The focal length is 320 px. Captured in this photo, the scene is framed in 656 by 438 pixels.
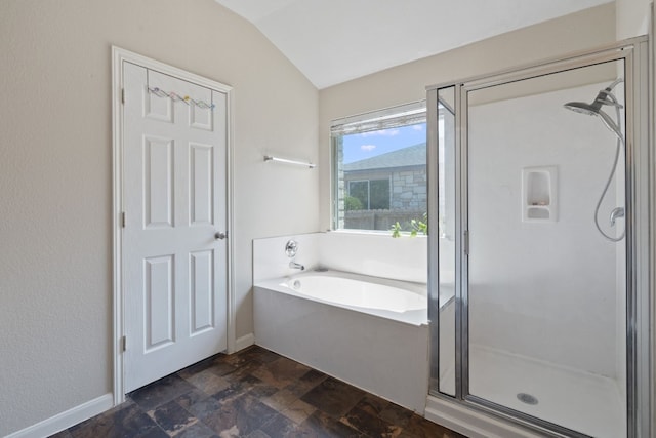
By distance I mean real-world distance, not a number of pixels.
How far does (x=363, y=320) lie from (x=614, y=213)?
1.60m

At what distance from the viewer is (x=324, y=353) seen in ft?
7.32

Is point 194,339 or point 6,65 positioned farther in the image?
point 194,339

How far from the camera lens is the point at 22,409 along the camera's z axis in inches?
62.1

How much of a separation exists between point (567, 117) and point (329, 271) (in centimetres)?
232

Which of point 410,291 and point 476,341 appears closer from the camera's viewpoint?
point 476,341

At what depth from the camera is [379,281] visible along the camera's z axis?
288 centimetres

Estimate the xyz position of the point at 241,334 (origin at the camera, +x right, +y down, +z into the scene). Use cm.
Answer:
(-72, 96, 263)

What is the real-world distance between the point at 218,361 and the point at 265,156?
170 cm

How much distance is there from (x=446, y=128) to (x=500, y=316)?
155cm

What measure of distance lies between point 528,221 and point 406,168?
3.51ft

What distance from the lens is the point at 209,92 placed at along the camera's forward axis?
92.8 inches

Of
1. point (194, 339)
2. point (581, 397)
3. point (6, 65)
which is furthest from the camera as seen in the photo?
point (194, 339)

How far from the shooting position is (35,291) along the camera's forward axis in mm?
1614

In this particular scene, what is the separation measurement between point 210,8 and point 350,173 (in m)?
1.83

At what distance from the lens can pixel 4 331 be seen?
153 centimetres

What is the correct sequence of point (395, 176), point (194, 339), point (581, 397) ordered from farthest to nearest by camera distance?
point (395, 176)
point (194, 339)
point (581, 397)

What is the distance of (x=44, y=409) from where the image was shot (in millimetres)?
1647

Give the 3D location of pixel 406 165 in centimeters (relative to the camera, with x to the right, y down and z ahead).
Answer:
(73, -49, 293)

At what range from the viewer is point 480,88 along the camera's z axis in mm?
1774

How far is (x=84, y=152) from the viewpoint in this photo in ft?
5.76

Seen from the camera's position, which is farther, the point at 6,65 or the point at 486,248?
the point at 486,248

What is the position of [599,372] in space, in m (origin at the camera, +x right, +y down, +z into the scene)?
(1.76, 1.00, 2.06)
